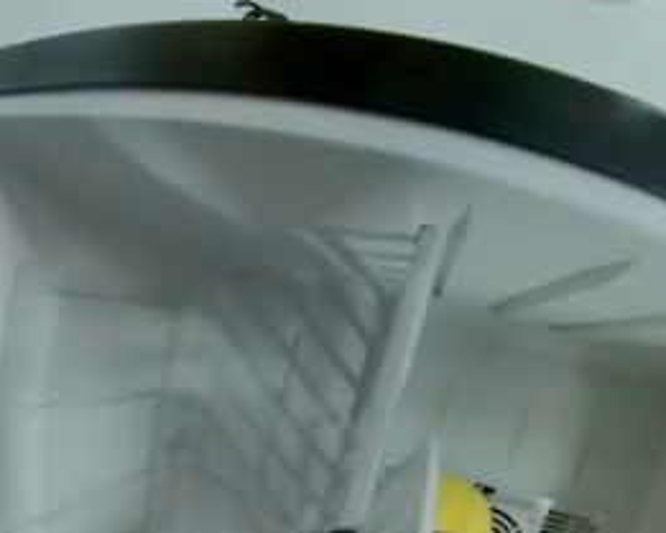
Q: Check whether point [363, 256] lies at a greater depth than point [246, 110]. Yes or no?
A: Yes.
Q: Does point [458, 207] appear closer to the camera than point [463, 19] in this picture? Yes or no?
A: Yes.
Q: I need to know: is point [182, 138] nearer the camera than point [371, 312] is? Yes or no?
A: Yes.
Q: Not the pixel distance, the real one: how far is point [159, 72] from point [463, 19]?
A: 77.2 cm.
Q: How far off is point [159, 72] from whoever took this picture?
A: 9.5 cm.
